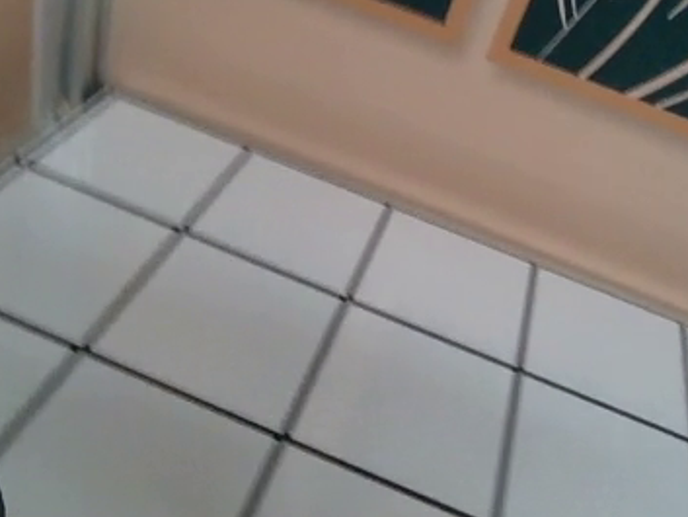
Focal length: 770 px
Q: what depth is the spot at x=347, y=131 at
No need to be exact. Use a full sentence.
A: From where the picture was taken, the spot at x=347, y=131 is about 52cm away.
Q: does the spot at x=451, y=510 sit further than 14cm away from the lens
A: yes
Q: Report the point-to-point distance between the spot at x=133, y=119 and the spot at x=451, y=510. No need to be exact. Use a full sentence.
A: The straight-line distance between the spot at x=133, y=119 and the spot at x=451, y=510 is 31cm.
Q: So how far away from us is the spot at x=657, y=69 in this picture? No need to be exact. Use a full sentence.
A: The spot at x=657, y=69 has a depth from the camera of 44cm.
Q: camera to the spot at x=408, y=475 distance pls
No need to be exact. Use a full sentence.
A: Seen from the camera, the spot at x=408, y=475 lies at a depth of 35cm.
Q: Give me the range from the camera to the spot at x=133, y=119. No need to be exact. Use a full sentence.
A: From the lens, the spot at x=133, y=119 is about 50cm away.
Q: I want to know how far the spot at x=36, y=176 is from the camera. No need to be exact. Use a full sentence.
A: The camera is separated from the spot at x=36, y=176 by 43cm.
